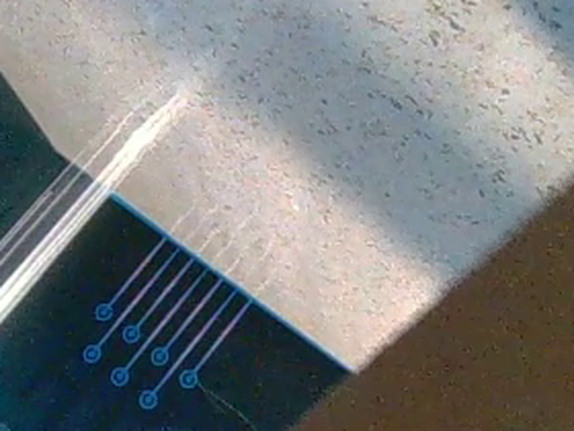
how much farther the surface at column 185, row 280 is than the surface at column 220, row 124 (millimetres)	414
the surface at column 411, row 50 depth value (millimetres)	225
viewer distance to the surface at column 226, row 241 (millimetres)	587
